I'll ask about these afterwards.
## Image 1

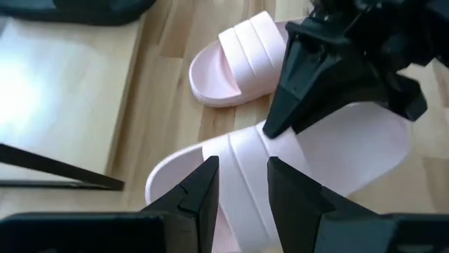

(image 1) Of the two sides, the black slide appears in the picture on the left.
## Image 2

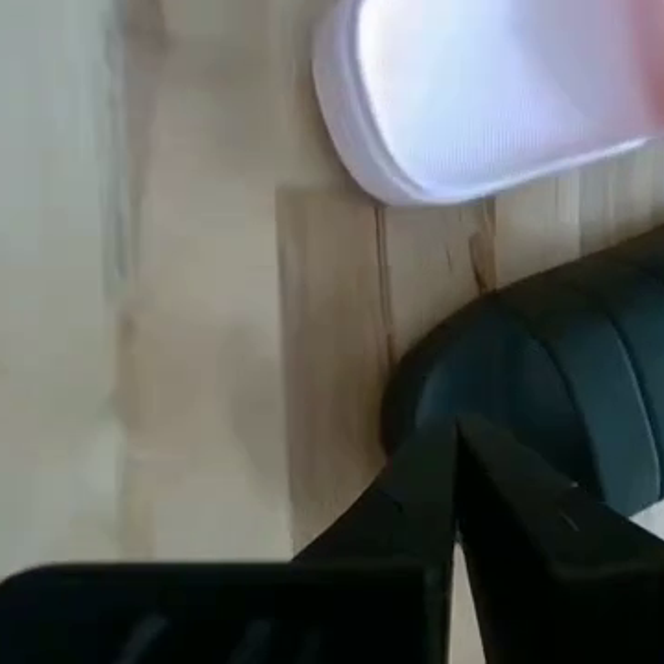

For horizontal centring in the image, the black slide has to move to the left.
